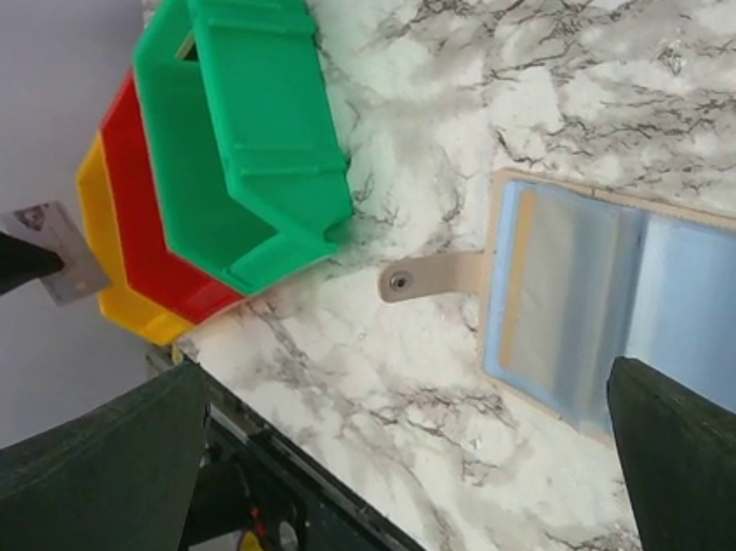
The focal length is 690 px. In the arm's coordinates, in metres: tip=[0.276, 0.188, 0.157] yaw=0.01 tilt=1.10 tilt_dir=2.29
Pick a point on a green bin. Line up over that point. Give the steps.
Green bin: at (249, 165)
Spot straight below the gripper: (727, 307)
Gap right in the picture: about -0.238 m
Gap up in the picture: about 0.056 m
Picture right, in the arm's axes = (cos(yaw), sin(yaw)) = (cos(0.01), sin(0.01)) = (1.000, 0.010)
Picture up, in the arm's axes = (-sin(yaw), cos(yaw)) = (-0.010, 1.000)
Move = gap right * picture right + gap up * picture up = -0.238 * (1.000, 0.010) + 0.056 * (-0.010, 1.000) = (-0.239, 0.054) m
New position = tip + move = (0.276, 0.188) + (-0.239, 0.054) = (0.037, 0.242) m
Length of the move = sqrt((-0.239)^2 + 0.054^2) = 0.245 m
Lined up before moving (within 0.02 m)? 0.245 >= 0.02, so no
